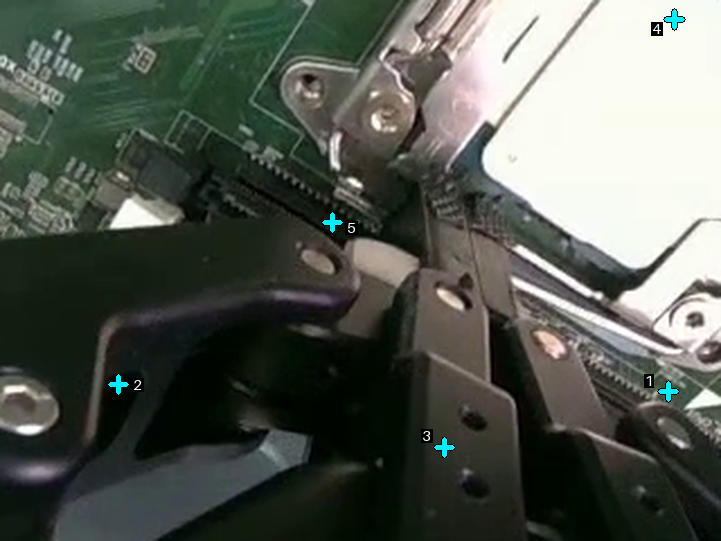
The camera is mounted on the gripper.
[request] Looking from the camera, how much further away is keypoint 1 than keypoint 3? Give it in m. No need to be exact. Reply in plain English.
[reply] Depth difference is 0.09 metres.
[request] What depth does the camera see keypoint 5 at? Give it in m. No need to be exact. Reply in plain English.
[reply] The depth is 0.16 metres.
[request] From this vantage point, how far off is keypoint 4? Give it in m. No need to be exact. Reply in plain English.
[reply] Approximately 0.14 metres.
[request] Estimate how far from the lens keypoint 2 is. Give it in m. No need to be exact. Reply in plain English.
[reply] 0.09 metres.
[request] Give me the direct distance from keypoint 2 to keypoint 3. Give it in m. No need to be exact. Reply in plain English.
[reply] ~0.03 metres
